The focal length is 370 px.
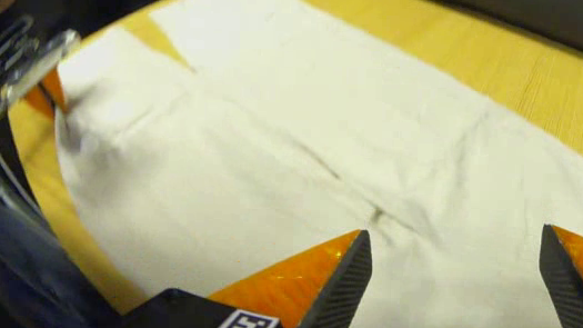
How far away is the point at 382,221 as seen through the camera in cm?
30.2

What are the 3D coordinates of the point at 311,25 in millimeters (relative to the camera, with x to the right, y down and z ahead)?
(22, -252, 548)

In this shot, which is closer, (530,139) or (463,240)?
(463,240)

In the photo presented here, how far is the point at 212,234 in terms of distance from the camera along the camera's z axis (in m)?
0.33

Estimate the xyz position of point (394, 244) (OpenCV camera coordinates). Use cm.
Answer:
(8.1, 7.8, 28.8)

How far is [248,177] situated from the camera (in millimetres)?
368

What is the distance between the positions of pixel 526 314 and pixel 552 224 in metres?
0.11

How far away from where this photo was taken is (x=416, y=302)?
0.25 meters

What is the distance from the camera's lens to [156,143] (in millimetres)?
415

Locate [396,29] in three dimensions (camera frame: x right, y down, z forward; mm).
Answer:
(169, -257, 540)

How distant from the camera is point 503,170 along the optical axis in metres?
0.32

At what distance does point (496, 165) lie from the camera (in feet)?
1.06

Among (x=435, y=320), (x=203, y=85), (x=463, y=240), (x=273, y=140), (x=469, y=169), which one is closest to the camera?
(x=435, y=320)

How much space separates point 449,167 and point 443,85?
0.504 feet

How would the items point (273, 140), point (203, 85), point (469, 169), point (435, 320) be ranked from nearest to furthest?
1. point (435, 320)
2. point (469, 169)
3. point (273, 140)
4. point (203, 85)

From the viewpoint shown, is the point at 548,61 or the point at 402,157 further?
the point at 548,61

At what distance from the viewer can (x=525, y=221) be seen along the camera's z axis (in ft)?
0.90

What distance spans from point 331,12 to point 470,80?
0.968 feet

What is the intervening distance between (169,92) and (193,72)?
0.171 ft

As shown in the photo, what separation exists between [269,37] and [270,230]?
35.2 cm

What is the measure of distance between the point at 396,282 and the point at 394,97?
0.837ft

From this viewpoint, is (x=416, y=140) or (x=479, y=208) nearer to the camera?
(x=479, y=208)

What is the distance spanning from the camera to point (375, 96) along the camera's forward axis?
0.42m
